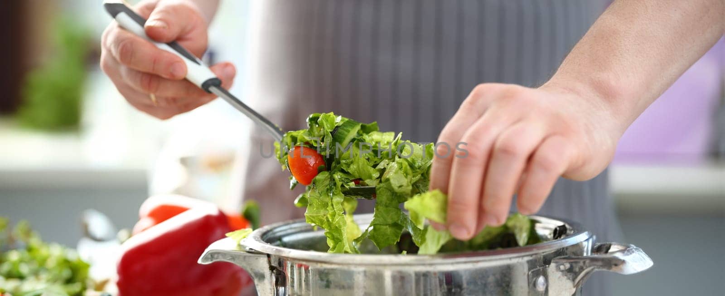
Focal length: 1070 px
Looking at this photo, what's the depth of the pot rim at pixel x=393, y=260? Give it in meters. Just the number. 0.661
What is the distance between the camera and the point at x=631, y=69? Give it in meters. Just the number. 0.732
how far away is the point at x=509, y=118 from the camera in this shot
Give it in meters. Just the number. 0.661
0.36 m: is the point at x=641, y=44 farther than that from the camera? Yes
How much is the distance from the pot rim at pixel x=393, y=260 to the point at x=641, y=44? Give it in meters. Just the number. 0.241
